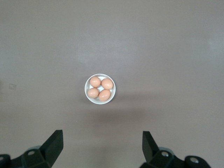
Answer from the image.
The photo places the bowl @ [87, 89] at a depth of 21.0 inches.
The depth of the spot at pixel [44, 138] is 23.2 inches.
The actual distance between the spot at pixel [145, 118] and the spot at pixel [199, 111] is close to 9.5 inches.
